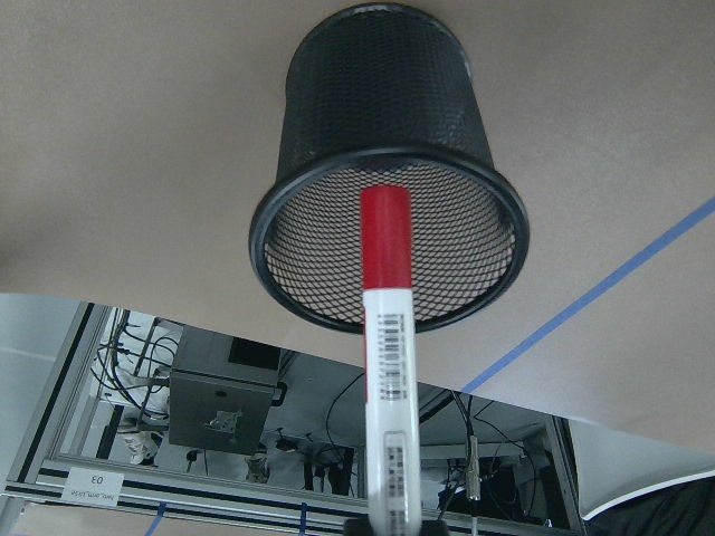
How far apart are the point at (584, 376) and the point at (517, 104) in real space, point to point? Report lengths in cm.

About 27.9 cm

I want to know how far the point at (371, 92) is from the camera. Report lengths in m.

About 0.180 m

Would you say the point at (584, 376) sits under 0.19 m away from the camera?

No

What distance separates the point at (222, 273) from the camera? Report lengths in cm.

About 33.7 cm

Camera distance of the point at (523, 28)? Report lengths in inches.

About 8.6 in

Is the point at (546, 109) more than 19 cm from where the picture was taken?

Yes

